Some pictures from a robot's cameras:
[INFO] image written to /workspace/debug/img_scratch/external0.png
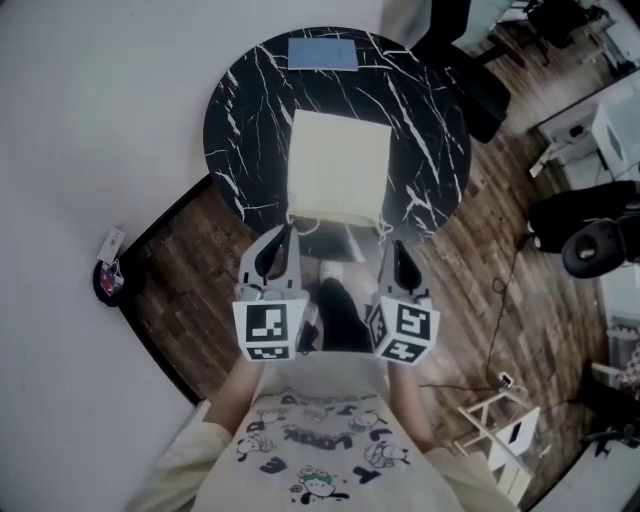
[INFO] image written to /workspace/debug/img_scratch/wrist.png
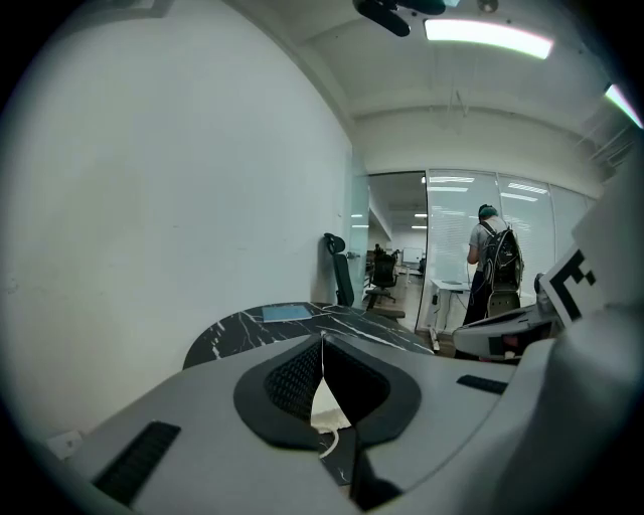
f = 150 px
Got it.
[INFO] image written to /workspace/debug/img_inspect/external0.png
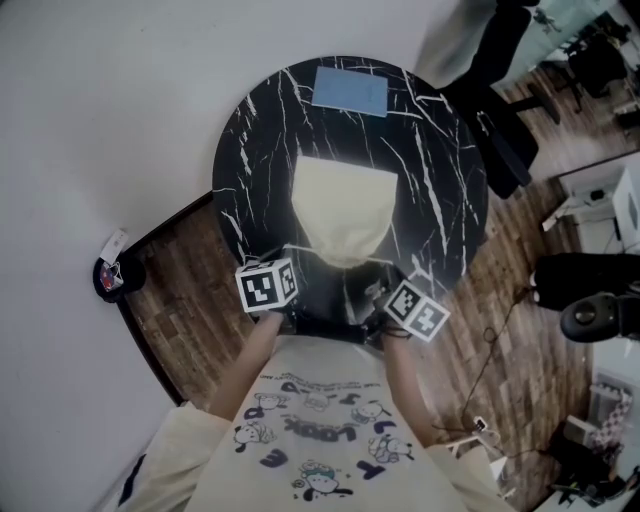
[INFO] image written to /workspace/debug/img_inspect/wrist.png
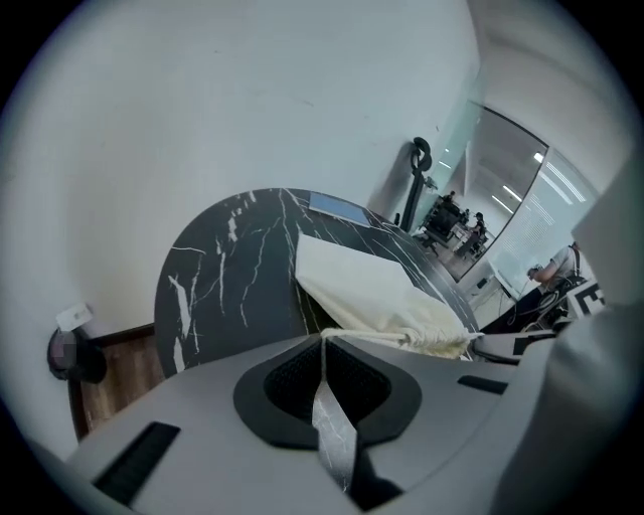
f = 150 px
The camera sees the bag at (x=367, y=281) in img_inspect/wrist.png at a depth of twenty-seven centimetres.
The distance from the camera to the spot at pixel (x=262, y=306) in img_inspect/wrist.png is eighteen centimetres.
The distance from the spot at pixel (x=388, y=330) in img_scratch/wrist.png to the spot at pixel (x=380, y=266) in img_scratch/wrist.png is three hundred thirty centimetres.
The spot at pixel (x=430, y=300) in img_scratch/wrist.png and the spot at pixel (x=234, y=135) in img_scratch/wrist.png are two hundred forty-one centimetres apart.
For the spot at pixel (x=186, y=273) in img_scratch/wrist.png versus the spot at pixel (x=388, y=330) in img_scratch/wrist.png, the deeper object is the spot at pixel (x=388, y=330) in img_scratch/wrist.png.
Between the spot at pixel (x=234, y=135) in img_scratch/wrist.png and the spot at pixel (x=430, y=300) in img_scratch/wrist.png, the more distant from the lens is the spot at pixel (x=430, y=300) in img_scratch/wrist.png.
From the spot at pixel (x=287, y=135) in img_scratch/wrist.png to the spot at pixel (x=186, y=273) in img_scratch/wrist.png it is ninety-four centimetres.
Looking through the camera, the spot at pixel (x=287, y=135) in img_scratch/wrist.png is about seventy-nine centimetres away.
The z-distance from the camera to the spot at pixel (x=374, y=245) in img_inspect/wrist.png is forty-two centimetres.
